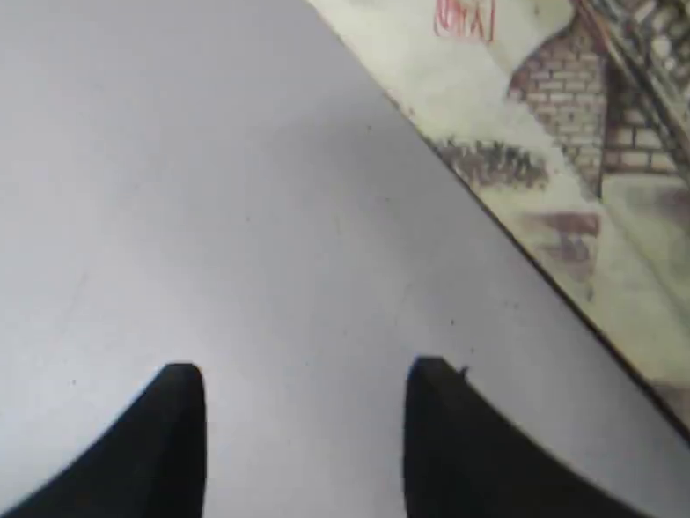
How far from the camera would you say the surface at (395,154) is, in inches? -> 12.2 inches.
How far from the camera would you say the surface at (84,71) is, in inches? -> 12.2 inches.
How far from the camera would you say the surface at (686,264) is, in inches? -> 7.0 inches.
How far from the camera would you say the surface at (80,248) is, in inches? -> 11.2 inches.
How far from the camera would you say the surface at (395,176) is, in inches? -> 12.1 inches.
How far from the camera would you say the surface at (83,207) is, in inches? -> 11.4 inches.
